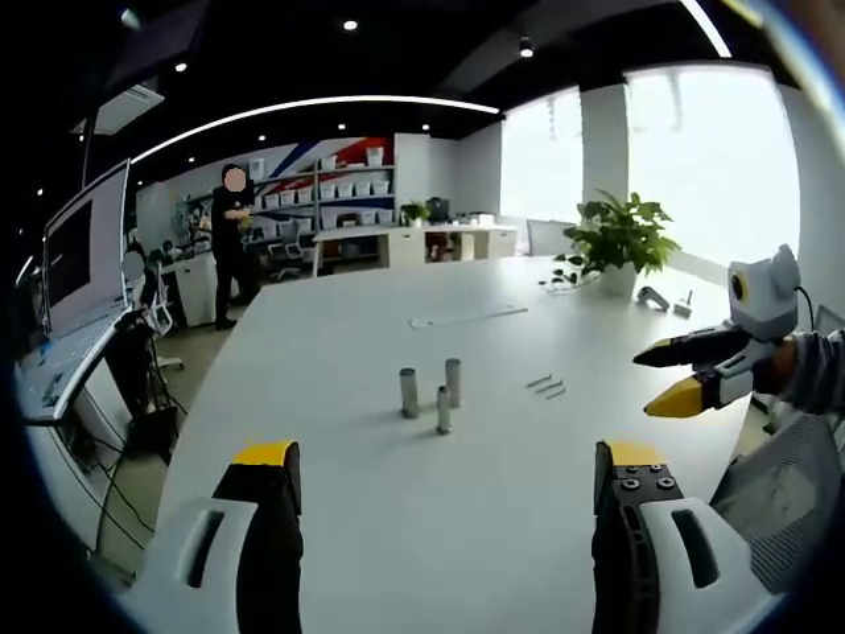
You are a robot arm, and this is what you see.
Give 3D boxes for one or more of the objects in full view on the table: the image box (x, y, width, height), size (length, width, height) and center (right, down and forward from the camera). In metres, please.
silver metal cylinder: [437, 386, 15, 49]; [0.016, 0.010, 0.053]; [0.023, 0.110, 0.304] m

